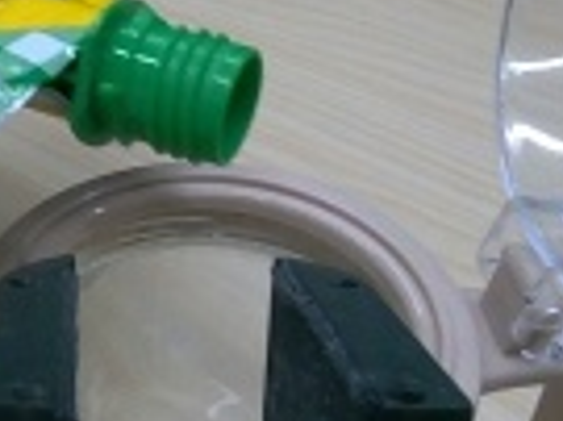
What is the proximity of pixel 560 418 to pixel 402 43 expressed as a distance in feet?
0.906

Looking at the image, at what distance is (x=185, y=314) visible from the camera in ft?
0.570

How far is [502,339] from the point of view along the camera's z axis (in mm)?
147

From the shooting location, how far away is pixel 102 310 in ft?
0.555

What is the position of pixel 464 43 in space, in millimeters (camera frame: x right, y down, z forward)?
(76, -71, 423)

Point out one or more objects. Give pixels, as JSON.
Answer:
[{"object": "clear glass jar", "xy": [193, 402]}]

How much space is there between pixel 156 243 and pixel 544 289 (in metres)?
0.067

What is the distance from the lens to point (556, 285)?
14.1 cm

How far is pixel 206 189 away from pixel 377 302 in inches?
3.00

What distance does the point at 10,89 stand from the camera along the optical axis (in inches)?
5.15

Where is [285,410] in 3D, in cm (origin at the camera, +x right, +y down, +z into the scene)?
(0.0, 2.1, 9.6)

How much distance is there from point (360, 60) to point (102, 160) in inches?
5.12

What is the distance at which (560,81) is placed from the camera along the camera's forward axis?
0.154 metres

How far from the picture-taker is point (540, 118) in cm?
15.2

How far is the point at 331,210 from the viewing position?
0.540ft
